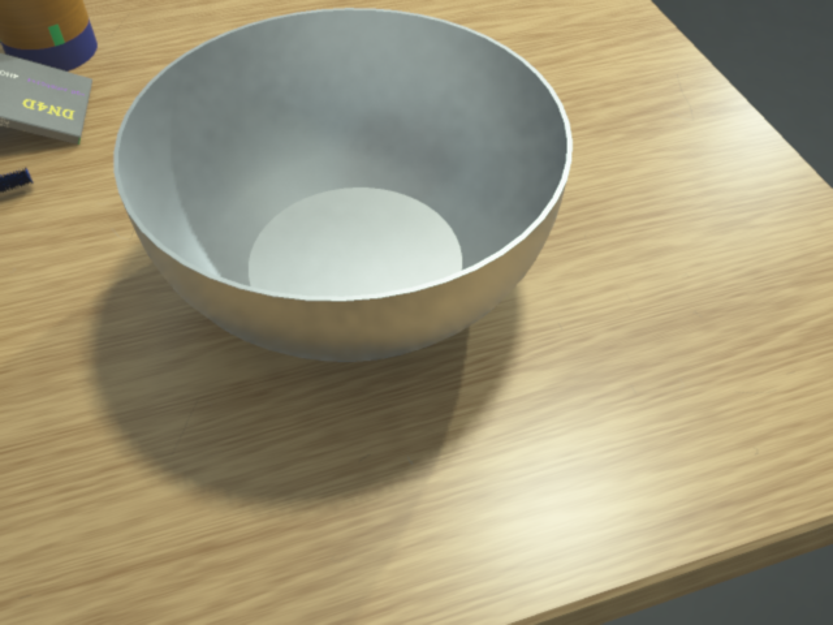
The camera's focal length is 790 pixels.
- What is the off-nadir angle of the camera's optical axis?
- 39 deg
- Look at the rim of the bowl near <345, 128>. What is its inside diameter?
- 0.15 m
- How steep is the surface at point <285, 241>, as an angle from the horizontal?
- 0 deg
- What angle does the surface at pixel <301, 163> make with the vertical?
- 46 deg
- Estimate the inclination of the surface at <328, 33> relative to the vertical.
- 3 deg
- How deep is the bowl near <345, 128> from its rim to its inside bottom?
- 0.07 m
